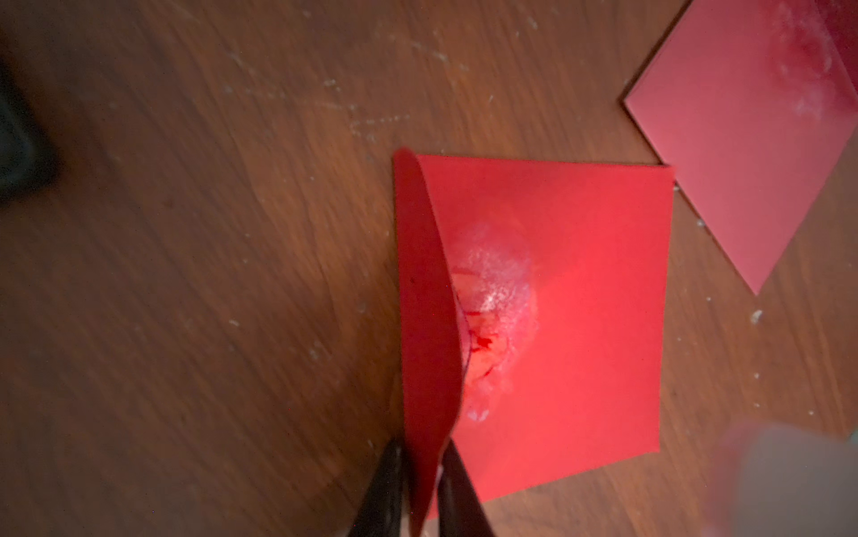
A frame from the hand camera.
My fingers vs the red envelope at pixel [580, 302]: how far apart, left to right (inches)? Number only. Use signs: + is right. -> +2.3
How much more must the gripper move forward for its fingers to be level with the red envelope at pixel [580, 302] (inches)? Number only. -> 1.3
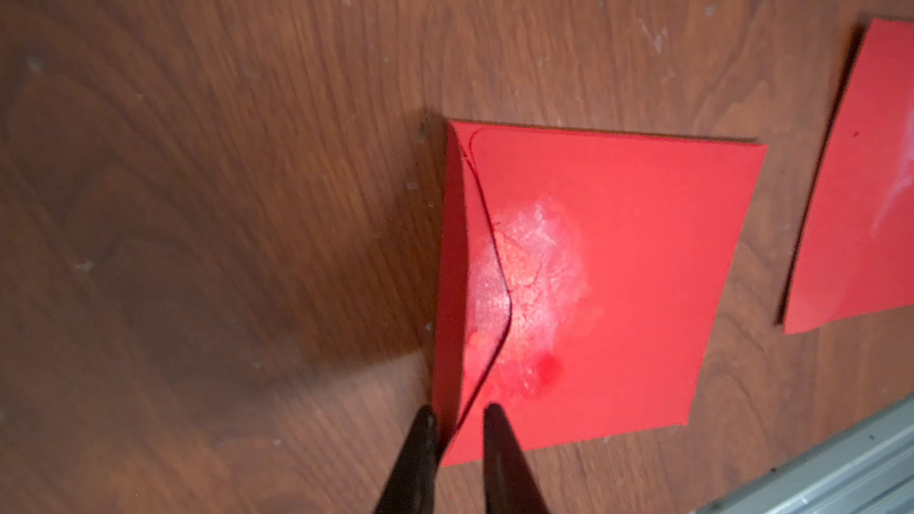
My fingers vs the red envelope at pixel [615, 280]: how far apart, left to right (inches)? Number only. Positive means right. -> +2.0
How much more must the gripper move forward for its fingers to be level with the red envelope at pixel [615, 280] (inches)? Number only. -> 1.4
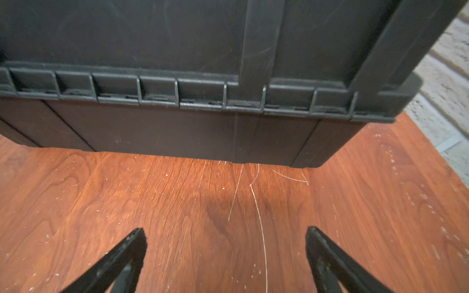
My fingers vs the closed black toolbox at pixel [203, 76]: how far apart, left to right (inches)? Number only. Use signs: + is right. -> -0.6
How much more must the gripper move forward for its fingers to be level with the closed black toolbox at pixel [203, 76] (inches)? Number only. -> 1.8
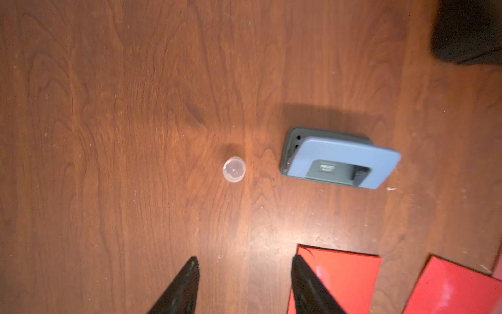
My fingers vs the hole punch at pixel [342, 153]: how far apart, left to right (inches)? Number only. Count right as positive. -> +3.7
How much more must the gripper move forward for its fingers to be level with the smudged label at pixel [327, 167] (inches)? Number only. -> 5.0
